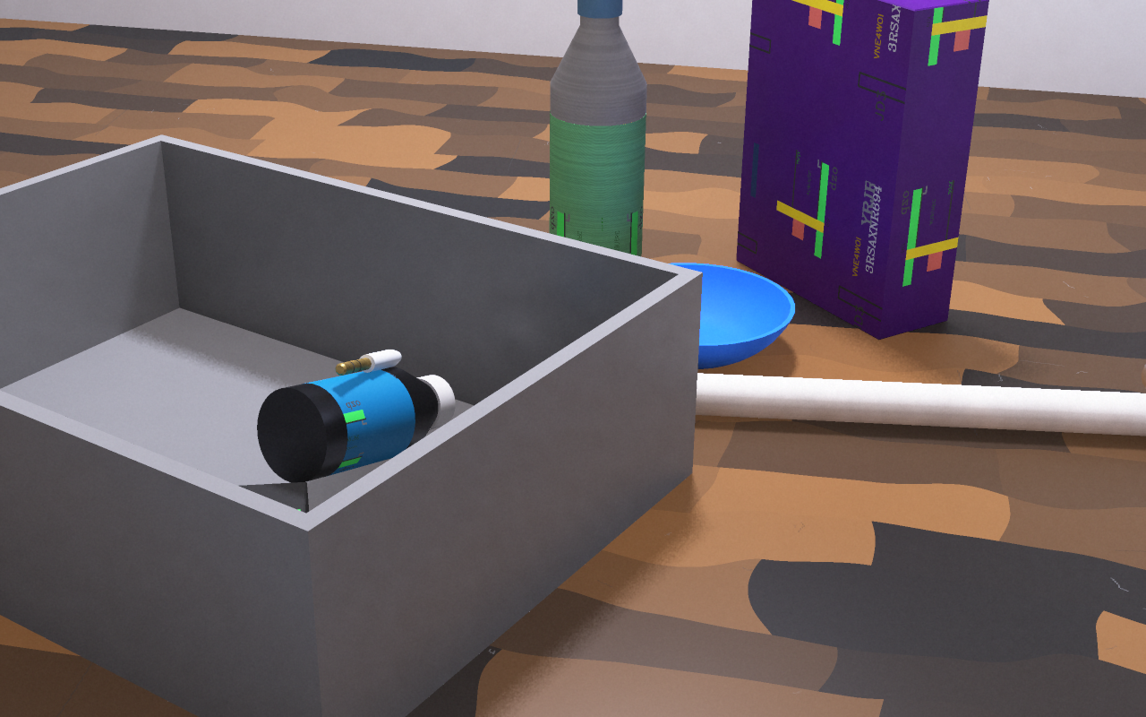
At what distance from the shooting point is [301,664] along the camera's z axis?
0.598 m

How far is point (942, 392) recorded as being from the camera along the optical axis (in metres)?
0.881

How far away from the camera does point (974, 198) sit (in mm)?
1245

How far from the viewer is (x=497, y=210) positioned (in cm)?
121.0

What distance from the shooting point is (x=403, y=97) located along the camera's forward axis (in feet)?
4.877

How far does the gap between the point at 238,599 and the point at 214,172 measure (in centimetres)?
42.2

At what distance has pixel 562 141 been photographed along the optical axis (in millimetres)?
1031

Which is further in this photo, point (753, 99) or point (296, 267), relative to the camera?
point (753, 99)

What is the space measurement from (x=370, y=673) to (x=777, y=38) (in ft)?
1.865

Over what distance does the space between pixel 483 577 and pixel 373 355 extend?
6.82 inches

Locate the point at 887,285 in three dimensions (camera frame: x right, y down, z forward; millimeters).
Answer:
(203, -47, 984)

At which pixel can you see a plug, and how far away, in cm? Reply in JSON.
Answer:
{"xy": [370, 362], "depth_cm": 80.2}

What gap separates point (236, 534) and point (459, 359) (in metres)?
0.322

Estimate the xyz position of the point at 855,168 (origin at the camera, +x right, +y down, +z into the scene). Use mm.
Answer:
(182, -122, 982)

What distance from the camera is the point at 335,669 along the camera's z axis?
0.603 metres

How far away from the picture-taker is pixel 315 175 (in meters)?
0.920

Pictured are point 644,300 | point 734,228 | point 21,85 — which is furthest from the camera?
point 21,85

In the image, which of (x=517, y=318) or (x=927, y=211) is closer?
(x=517, y=318)
